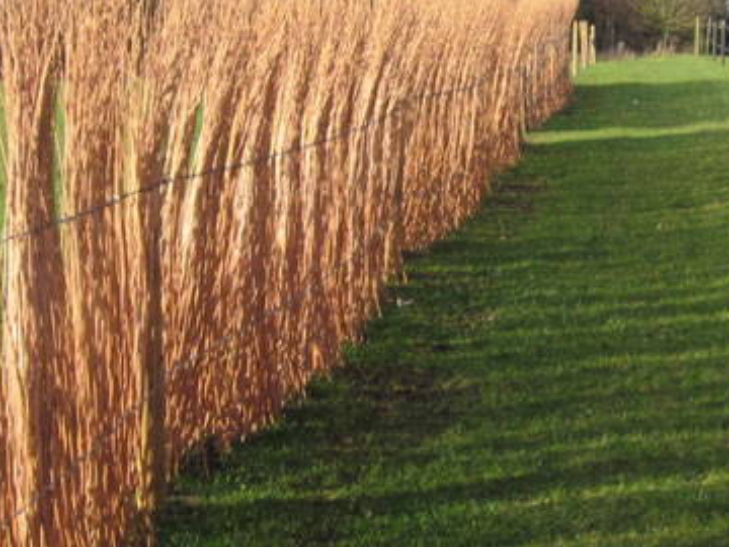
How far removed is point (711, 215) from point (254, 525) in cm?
652

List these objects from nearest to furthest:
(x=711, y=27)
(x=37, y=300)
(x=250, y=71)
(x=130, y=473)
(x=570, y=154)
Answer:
(x=37, y=300) < (x=130, y=473) < (x=250, y=71) < (x=570, y=154) < (x=711, y=27)

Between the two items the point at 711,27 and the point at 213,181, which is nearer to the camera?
the point at 213,181

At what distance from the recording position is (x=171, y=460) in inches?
178

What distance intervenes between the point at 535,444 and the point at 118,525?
1.49m

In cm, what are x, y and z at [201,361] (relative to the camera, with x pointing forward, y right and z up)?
(465, -41, -23)

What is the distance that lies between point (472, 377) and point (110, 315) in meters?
2.23

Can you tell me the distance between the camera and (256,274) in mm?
5081

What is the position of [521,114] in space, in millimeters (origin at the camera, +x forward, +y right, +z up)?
(15119, 1337, 1352)

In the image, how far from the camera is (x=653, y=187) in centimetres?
1215

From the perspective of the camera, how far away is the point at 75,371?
145 inches

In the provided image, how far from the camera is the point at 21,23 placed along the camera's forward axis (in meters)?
3.53

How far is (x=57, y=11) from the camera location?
3680mm

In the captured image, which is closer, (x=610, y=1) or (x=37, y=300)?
(x=37, y=300)

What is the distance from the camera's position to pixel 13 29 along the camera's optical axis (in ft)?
11.5

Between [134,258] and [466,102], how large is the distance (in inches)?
239

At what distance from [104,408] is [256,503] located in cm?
79

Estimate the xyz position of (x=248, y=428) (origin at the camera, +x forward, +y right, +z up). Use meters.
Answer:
(5.08, -0.32, -0.44)

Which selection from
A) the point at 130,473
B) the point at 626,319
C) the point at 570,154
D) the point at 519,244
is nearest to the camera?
the point at 130,473

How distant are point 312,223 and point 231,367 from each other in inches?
39.9

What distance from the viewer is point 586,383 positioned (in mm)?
5780

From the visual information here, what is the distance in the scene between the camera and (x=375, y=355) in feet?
20.8

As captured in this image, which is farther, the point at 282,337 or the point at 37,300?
the point at 282,337
